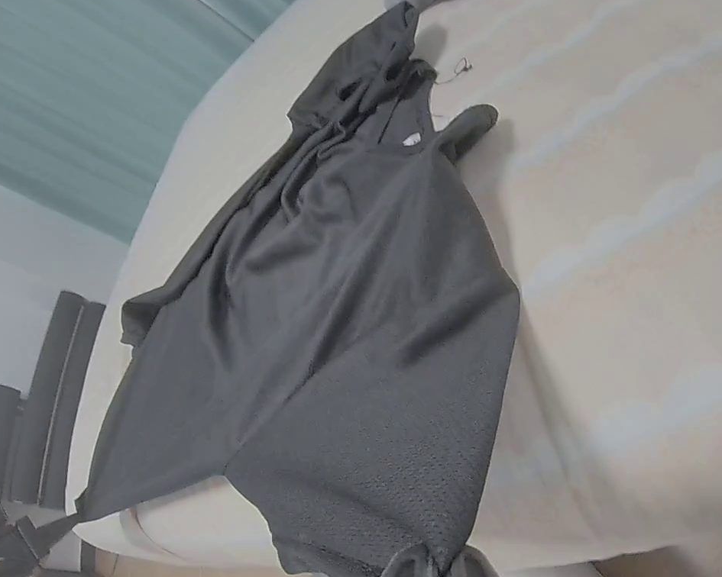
What is the direct line distance between pixel column 365, row 402 and pixel column 433, row 181 (inches)? Answer in JSON.
Answer: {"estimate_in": 4.6}
Where along the depth axis is pixel column 365, row 402, counting from the camera (inches)? Answer in JSON.
Answer: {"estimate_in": 7.0}
Work out how far pixel column 716, row 227 is from the camera's viewpoint. Report lengths in inches. Answer in JSON.
Answer: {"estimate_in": 4.6}
hey which is further back, pixel column 323, row 125 or pixel column 717, row 473
Answer in JSON.
Answer: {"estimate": "pixel column 323, row 125"}
Is pixel column 433, row 181 more in the foreground than pixel column 629, row 501? Answer in JSON.
Answer: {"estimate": false}
How much is the distance from pixel column 716, row 227 to pixel column 629, row 501 (inches)? Answer in JSON.
Answer: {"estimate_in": 4.4}
I want to know how far pixel column 323, row 125 is from pixel column 365, row 382. Report lengths in inches. Answer in JSON.
Answer: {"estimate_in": 11.1}
Can you tell how far pixel column 365, row 382 is from the camera (inches)? Answer in JSON.
Answer: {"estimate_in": 7.3}
